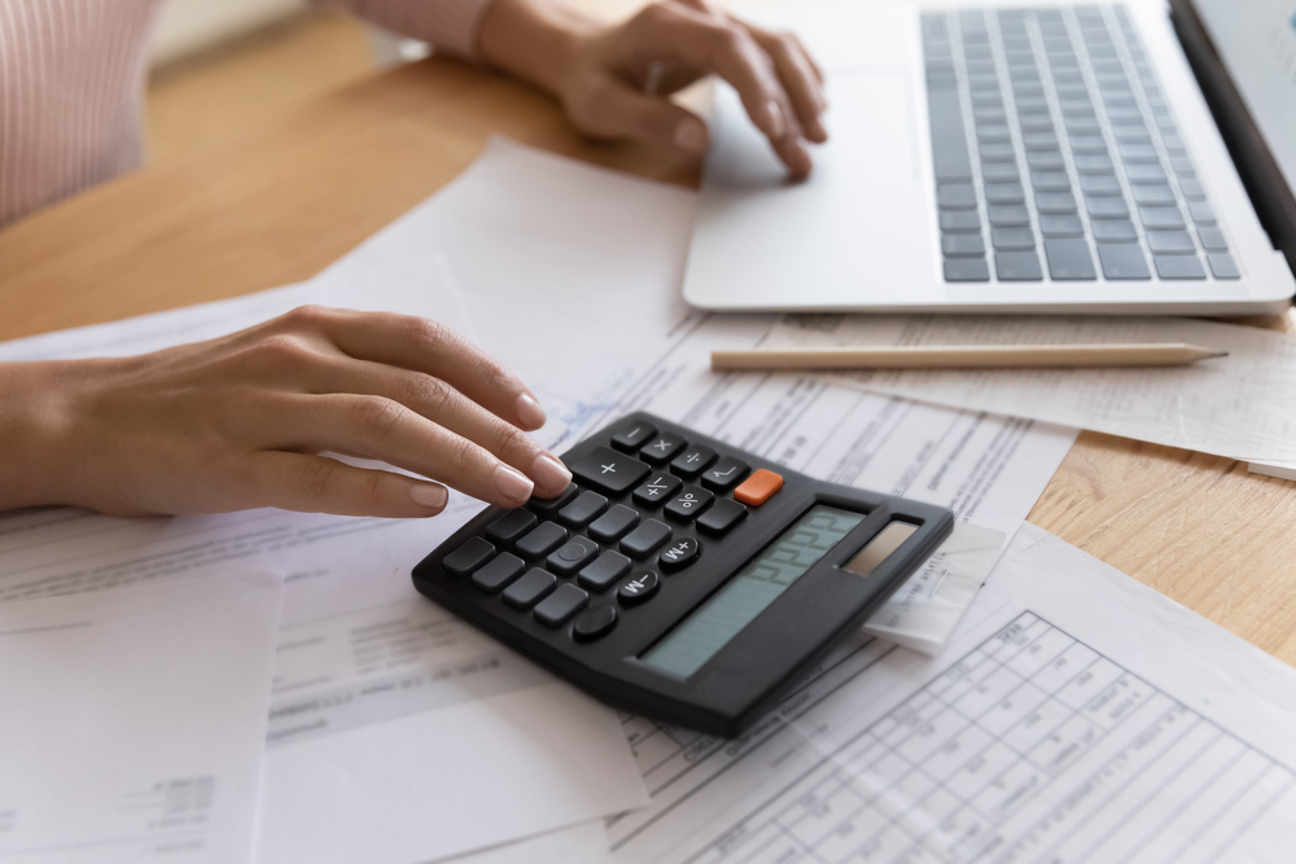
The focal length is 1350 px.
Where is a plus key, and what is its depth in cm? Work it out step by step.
Location: (608, 470)
Opposite edges: (568, 465), (647, 474)
Apparent size = sqrt((647 - 568)^2 + (474 - 465)^2) = 80 px
True size ≈ 2.4 cm
Depth = focal length * true size / apparent size = 1350 * 2.4 / 80 = 40.5 cm
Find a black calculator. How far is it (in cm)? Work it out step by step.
Location: (682, 571)
Opposite edges: (414, 579), (938, 544)
Apparent size = sqrt((938 - 414)^2 + (579 - 544)^2) = 525 px
True size ≈ 14.8 cm
Depth = focal length * true size / apparent size = 1350 * 14.8 / 525 = 38.1 cm
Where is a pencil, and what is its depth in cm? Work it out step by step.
Location: (972, 358)
Opposite edges: (712, 358), (1225, 354)
Apparent size = sqrt((1225 - 712)^2 + (358 - 354)^2) = 513 px
True size ≈ 17.5 cm
Depth = focal length * true size / apparent size = 1350 * 17.5 / 513 = 46.1 cm
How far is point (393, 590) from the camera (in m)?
0.40
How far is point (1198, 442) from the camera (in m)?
0.42
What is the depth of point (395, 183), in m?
0.59
